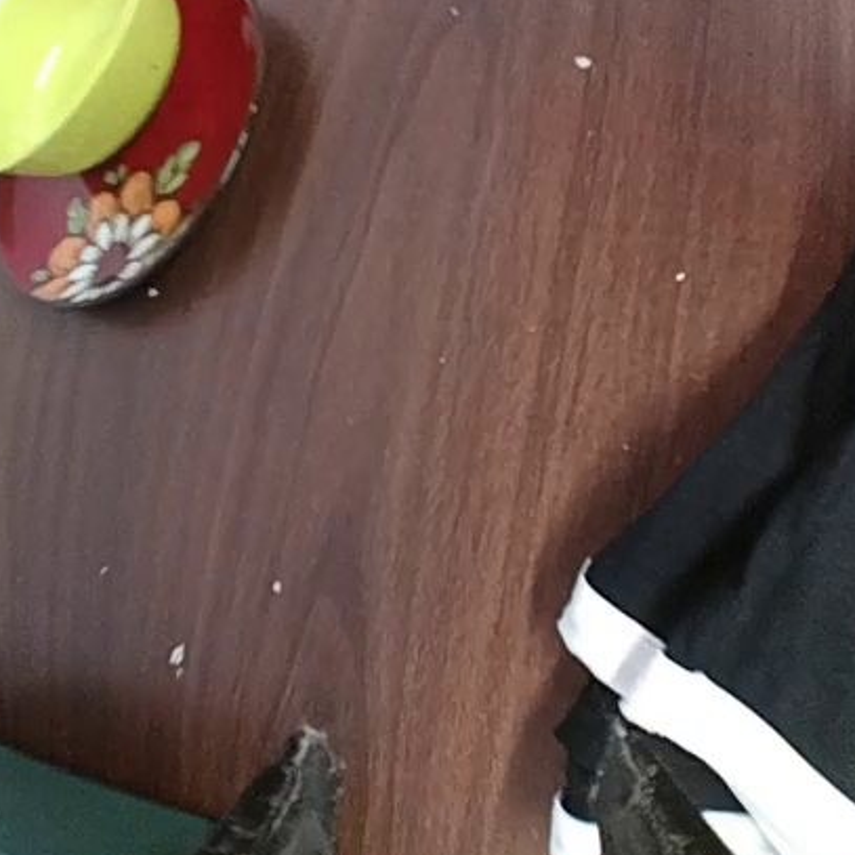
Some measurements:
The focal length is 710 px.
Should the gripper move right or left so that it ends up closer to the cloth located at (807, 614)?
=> right
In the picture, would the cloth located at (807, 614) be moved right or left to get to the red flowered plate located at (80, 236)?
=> left
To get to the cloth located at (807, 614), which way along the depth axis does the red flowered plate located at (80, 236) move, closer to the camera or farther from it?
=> closer
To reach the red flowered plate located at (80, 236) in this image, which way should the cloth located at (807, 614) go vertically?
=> up
